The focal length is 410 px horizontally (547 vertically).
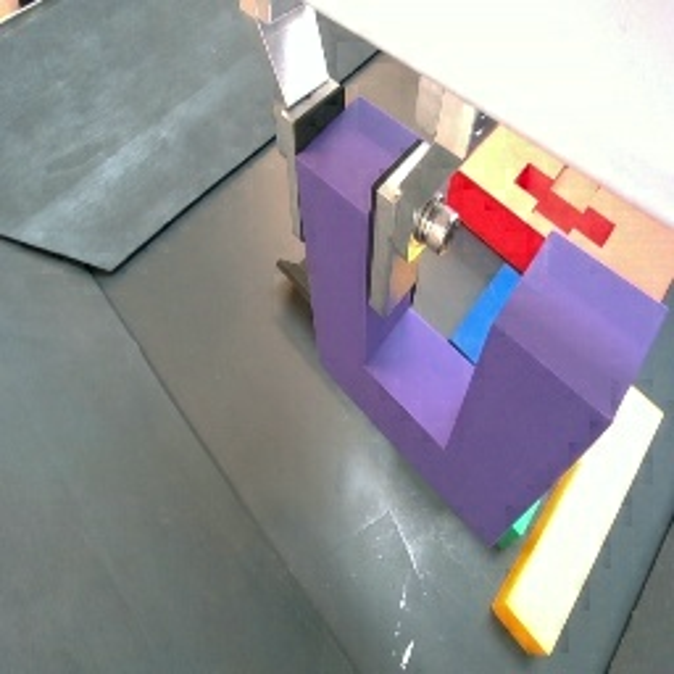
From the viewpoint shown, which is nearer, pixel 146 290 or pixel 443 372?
pixel 443 372

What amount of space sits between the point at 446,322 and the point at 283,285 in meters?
0.184

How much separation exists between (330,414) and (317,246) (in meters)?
0.273

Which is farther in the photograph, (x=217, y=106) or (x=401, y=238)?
(x=217, y=106)

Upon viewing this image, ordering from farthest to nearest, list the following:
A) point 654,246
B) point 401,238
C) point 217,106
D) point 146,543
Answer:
point 217,106 > point 654,246 > point 146,543 > point 401,238

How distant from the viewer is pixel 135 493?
0.316m

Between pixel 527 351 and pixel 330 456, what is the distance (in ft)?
1.018

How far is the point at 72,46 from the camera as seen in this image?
44.5 cm

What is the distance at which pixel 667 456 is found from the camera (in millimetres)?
387

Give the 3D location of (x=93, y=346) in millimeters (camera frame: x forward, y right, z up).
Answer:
(397, -230, -7)

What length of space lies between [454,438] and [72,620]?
0.239 meters

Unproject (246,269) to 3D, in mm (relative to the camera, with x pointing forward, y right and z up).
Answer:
(478, -97, 58)

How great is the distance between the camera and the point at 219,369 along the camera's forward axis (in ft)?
1.404

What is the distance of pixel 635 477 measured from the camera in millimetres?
379

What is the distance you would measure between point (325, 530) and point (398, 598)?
0.075m

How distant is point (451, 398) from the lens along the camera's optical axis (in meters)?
0.163

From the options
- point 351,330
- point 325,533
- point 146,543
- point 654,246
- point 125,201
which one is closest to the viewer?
point 351,330

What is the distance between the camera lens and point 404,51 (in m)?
0.077

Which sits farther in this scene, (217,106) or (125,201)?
(217,106)

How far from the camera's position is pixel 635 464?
1.138 ft

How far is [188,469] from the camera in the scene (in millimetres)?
358

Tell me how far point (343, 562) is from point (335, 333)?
0.763ft

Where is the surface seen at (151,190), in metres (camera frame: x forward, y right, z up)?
(0.489, -0.213, 0.131)
